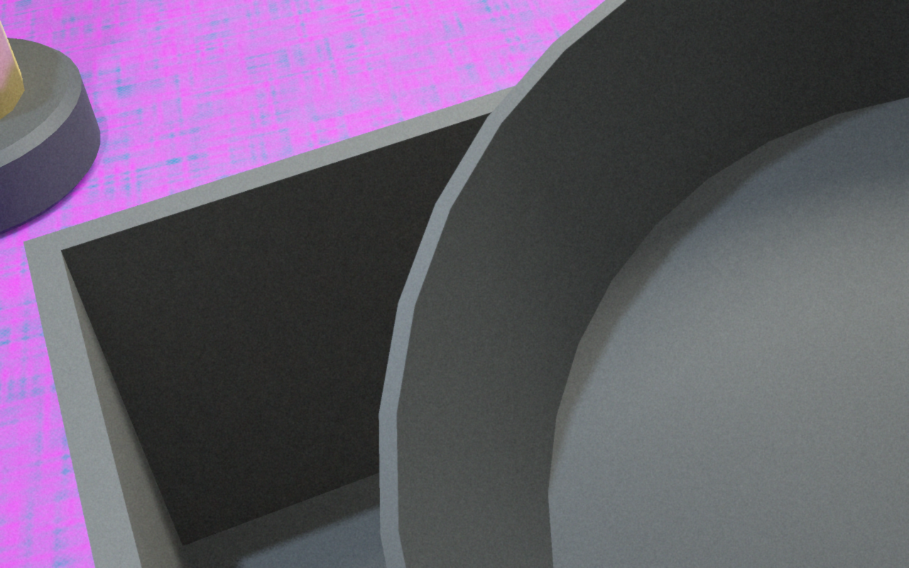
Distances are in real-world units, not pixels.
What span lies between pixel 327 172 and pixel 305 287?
0.036 metres

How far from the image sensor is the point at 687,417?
0.853 feet

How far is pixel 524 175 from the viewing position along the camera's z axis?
0.830 feet

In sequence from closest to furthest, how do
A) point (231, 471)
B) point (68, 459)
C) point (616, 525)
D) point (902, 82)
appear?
point (616, 525) → point (902, 82) → point (231, 471) → point (68, 459)

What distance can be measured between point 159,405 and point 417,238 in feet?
0.274

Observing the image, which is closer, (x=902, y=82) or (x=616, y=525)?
(x=616, y=525)

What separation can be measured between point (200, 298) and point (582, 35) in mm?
135

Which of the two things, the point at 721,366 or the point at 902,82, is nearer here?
the point at 721,366

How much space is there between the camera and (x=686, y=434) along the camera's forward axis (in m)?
0.258

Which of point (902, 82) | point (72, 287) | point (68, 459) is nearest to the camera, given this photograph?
point (902, 82)

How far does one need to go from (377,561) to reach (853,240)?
17.5 centimetres

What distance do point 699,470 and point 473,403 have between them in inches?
1.91

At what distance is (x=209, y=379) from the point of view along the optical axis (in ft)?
1.173

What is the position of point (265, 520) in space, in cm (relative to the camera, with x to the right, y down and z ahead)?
(-5.7, 7.1, 39.7)

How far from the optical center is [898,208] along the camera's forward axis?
27.6 cm

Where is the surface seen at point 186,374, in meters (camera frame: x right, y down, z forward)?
(-0.072, 0.024, 0.353)

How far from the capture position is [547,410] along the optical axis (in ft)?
0.854

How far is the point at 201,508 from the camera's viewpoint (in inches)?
15.22

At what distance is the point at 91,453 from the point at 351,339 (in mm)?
113

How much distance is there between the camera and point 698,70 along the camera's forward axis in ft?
0.892

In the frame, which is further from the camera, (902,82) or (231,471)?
(231,471)

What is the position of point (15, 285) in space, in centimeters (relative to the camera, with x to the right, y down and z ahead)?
(-16.6, 0.1, 49.8)

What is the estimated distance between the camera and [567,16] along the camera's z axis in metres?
0.597
